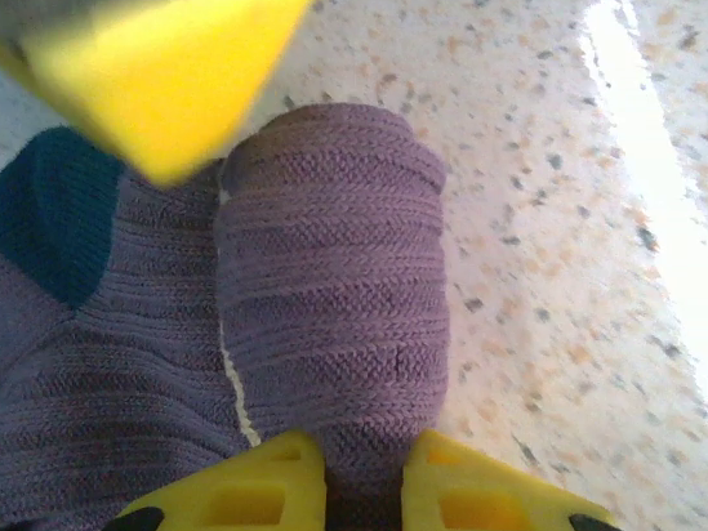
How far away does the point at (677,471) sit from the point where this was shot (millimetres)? Roughly 97 mm.
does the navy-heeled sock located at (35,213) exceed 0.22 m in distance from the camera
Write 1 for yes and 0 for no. 0
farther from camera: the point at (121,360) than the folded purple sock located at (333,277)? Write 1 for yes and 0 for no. 1
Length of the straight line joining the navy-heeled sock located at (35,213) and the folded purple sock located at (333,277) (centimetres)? Around 9 cm.
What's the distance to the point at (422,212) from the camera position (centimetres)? It's about 9 cm away.
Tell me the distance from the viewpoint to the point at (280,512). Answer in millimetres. It's 65 mm away.
